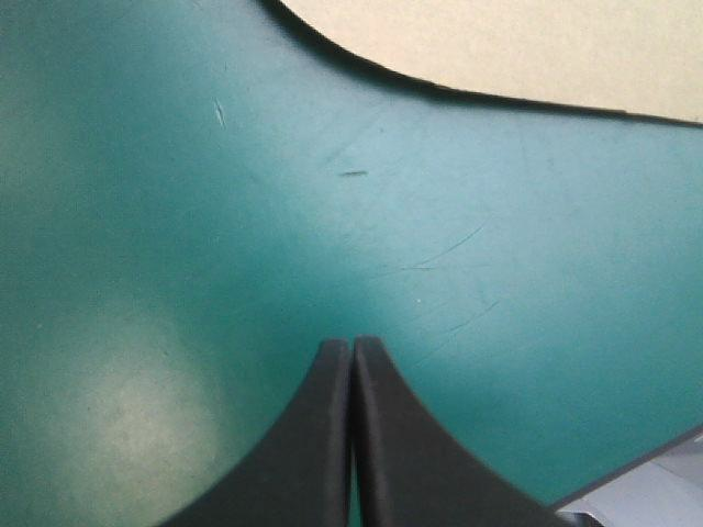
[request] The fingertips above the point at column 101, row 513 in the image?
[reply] Yes.
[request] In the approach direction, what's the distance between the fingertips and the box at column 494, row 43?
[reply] 4.0 inches.
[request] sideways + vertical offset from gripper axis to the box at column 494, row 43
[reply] 2.0 inches to the right; 2.7 inches up.
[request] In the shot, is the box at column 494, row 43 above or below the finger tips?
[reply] Above.
